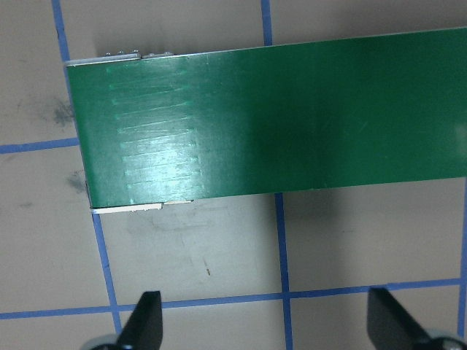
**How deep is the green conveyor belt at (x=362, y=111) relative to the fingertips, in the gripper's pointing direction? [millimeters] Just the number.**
203

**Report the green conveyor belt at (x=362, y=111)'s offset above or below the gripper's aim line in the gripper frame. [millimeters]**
up 105

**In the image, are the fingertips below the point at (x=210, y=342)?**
no

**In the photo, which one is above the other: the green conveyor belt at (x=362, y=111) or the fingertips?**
the green conveyor belt at (x=362, y=111)

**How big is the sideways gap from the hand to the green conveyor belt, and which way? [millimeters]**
right 120

